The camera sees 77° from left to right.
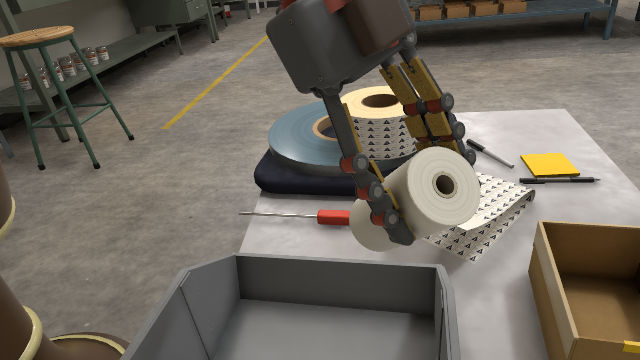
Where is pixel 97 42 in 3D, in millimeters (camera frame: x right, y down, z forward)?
(-2000, -1236, 3653)

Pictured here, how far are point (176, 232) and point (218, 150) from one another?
674 mm

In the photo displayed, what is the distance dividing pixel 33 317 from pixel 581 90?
102.60 inches

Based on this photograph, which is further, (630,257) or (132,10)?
(132,10)

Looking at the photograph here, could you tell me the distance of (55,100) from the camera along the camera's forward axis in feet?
10.450

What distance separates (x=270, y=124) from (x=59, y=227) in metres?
1.151

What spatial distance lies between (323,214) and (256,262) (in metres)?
0.192

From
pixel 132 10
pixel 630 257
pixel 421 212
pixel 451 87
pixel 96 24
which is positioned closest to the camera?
pixel 421 212

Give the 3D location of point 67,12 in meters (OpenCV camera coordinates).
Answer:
(-2.064, -1.369, 3.321)

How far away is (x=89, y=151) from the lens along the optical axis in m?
2.039

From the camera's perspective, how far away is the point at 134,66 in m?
3.929

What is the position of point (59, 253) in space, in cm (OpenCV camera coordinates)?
(-96.3, 27.2, 150.2)

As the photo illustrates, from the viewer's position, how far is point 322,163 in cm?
82.9

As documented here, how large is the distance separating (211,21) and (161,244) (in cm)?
363.8

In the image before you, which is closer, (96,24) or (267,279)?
(267,279)

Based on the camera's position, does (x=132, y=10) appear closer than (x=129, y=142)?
No

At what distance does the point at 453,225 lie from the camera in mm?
303

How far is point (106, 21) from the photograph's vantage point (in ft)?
12.374

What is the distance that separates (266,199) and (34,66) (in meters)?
2.107

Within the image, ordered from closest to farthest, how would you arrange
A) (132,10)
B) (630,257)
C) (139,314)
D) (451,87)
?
(630,257) → (139,314) → (451,87) → (132,10)

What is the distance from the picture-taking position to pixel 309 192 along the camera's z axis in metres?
0.834

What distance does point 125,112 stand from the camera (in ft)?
9.152

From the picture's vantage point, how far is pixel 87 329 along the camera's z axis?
46.30 inches
